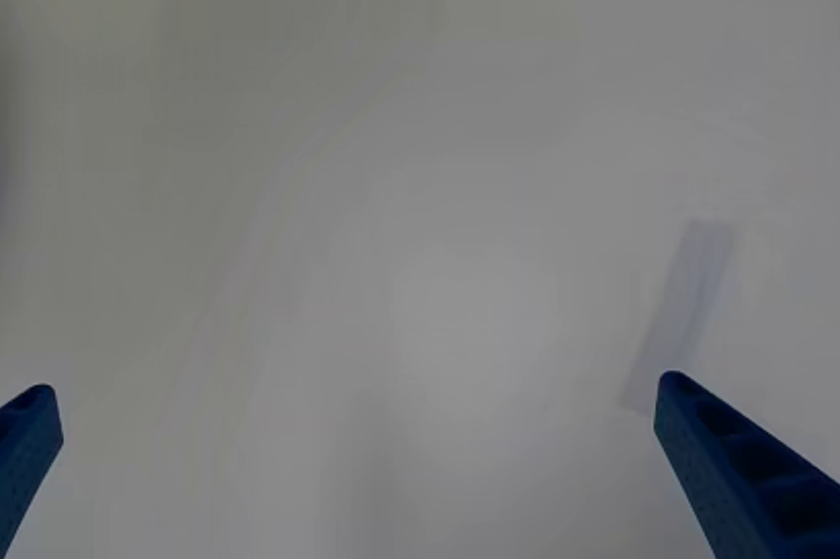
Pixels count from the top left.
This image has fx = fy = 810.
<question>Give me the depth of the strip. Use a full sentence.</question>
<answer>The distance between the lens and the strip is 32.2 centimetres.</answer>
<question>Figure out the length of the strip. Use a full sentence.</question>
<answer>Physically, the strip is about 8.4 centimetres in length.</answer>
